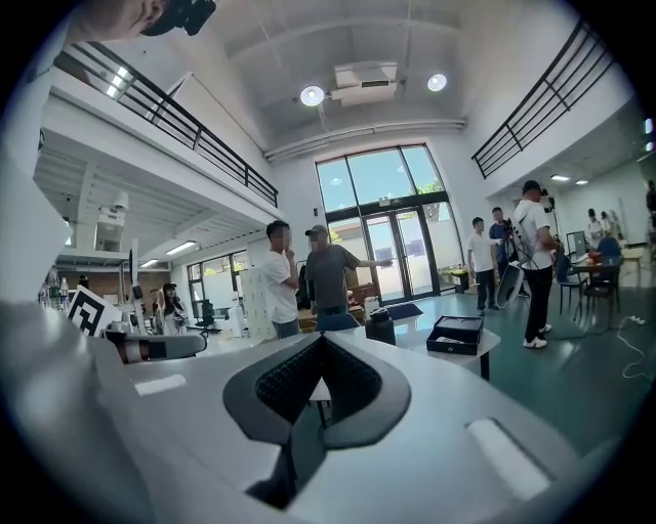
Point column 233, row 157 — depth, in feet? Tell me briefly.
About 8.1 feet from the camera.

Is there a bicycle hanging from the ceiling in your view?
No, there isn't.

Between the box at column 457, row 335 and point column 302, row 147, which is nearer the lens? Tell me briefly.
Looks like the box at column 457, row 335.

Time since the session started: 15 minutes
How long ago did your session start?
15 minutes ago

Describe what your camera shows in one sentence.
Beyond a dark gripper, several people stand in a bright, high-ceilinged room with tables, chairs, upper-level railings and large glass doors.

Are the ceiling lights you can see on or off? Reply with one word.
On

